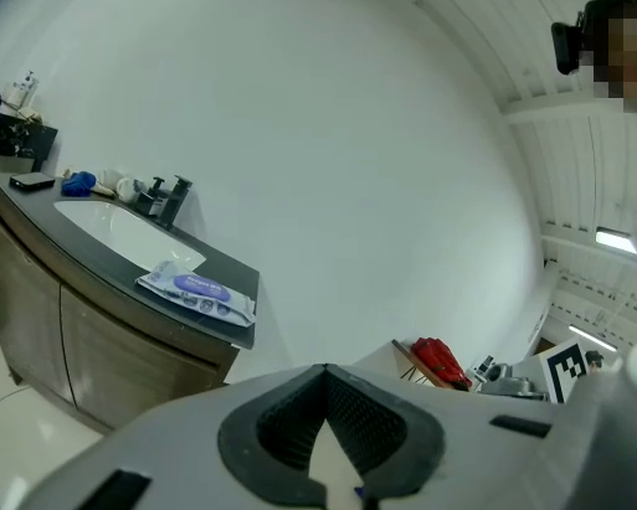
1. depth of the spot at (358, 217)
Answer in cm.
~81.9 cm
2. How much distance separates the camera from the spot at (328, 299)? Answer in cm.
~86.4 cm
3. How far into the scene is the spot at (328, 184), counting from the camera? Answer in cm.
~75.5 cm
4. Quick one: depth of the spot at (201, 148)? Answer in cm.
~59.6 cm
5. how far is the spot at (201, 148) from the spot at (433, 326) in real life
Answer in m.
~1.644 m
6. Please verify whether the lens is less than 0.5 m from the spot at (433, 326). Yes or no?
No
